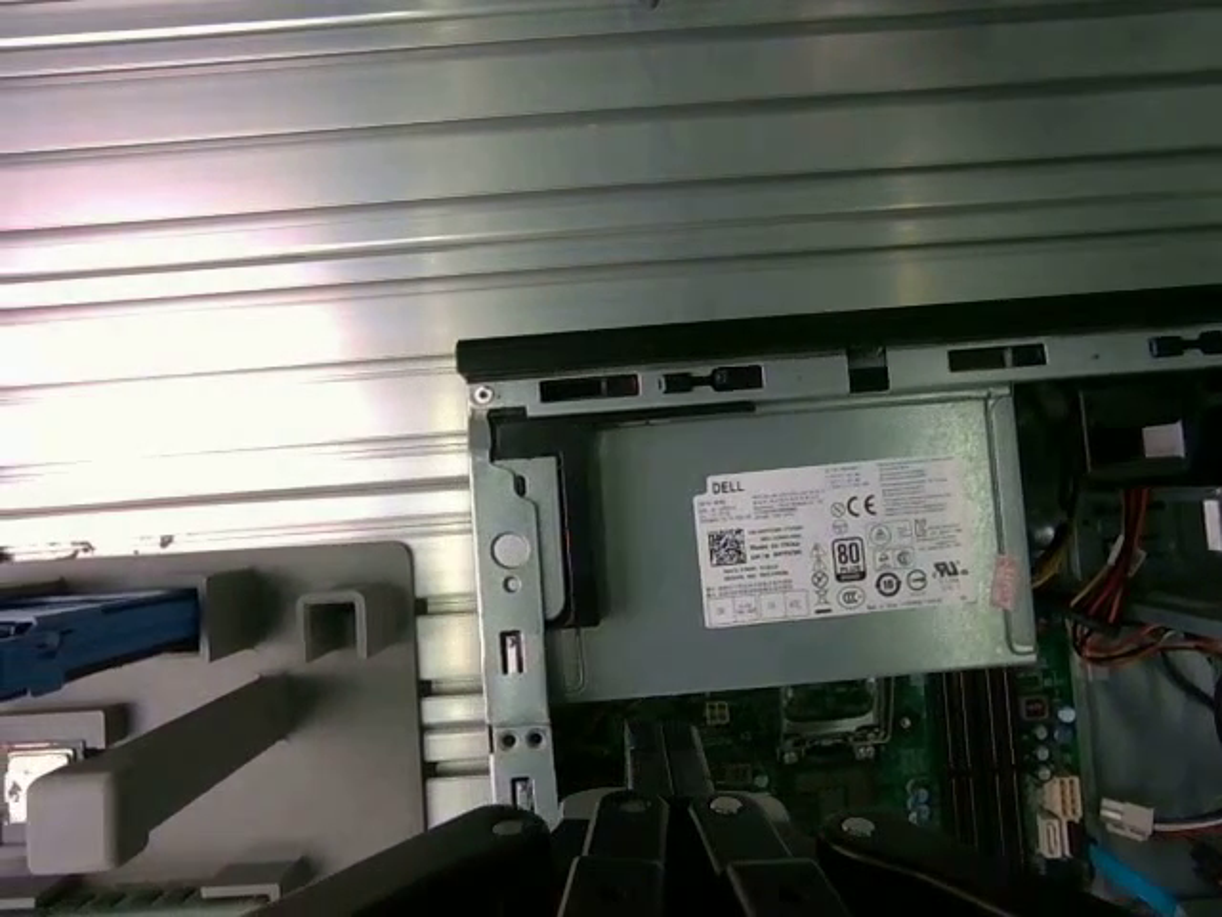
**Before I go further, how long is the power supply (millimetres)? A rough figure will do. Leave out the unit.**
120

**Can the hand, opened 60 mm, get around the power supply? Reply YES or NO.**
NO

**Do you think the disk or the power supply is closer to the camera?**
power supply

